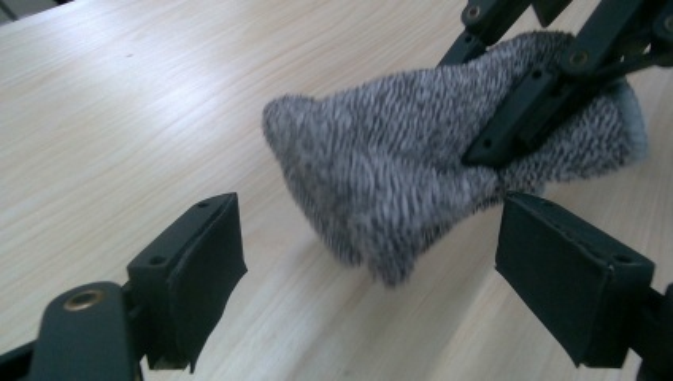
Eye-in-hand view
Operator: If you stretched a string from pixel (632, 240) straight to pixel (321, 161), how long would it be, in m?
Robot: approximately 0.199 m
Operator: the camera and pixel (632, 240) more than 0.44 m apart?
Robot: no
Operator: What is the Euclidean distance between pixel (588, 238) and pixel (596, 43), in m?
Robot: approximately 0.074 m
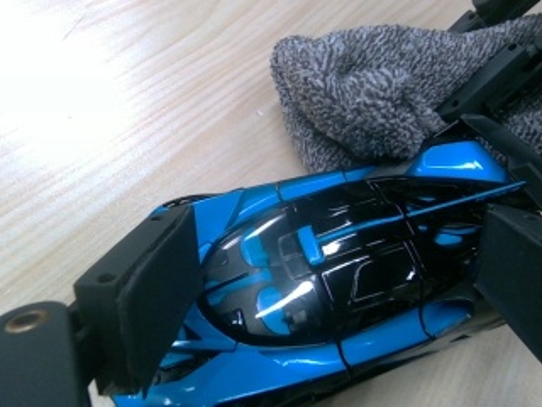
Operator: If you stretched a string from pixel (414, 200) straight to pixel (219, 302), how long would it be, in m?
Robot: approximately 0.065 m
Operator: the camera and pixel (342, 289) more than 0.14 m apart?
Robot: no
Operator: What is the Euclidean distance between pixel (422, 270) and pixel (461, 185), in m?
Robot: approximately 0.038 m
